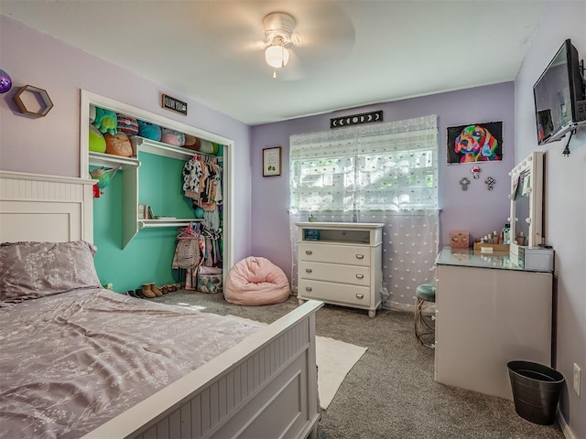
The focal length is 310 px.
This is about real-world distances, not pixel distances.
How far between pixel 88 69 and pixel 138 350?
2457mm

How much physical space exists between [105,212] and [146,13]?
7.82 feet

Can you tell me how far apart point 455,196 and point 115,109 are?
134 inches

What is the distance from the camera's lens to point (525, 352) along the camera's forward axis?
1794mm

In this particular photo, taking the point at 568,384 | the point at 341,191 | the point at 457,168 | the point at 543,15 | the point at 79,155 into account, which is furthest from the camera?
the point at 341,191

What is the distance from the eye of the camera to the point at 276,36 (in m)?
2.15

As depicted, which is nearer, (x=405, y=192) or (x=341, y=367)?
(x=341, y=367)

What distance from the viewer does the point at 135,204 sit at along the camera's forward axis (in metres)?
3.65

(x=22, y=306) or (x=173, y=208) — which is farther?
(x=173, y=208)

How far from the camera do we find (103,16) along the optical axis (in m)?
2.06

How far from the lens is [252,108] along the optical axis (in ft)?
12.4

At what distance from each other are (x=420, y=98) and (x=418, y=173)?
0.84 meters

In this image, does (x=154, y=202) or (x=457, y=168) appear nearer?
(x=457, y=168)

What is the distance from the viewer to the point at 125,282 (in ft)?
12.6

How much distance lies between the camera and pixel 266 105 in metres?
3.69

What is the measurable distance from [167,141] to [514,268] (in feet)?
12.2

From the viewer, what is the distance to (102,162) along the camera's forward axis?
138 inches

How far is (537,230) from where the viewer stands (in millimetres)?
1977

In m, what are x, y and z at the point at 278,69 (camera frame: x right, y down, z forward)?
(-0.13, -1.36, 2.76)

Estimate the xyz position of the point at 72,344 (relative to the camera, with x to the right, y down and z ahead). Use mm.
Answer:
(-865, 491, 1199)

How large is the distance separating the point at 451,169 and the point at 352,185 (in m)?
1.09

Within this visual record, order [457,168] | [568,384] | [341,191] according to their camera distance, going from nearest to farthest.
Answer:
[568,384] → [457,168] → [341,191]

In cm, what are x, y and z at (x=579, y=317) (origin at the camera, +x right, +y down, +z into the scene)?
(134, 46, 143)
